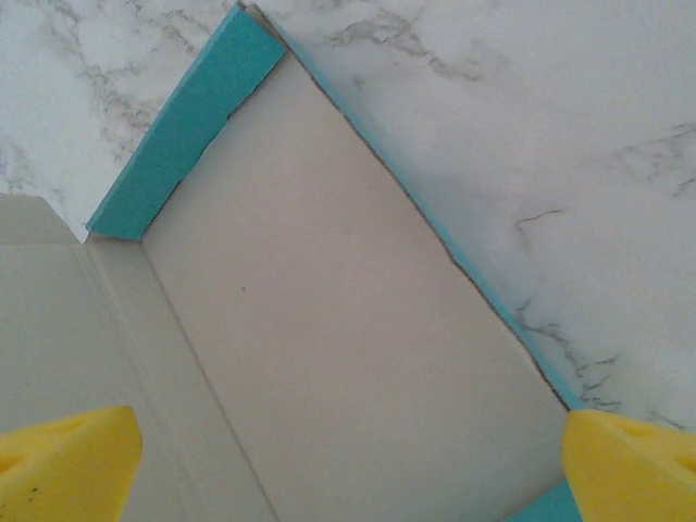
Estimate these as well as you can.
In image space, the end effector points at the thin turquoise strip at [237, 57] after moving up.
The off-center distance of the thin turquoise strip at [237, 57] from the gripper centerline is 0.046 m left.
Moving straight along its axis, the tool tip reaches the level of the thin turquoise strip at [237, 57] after 0.121 m.
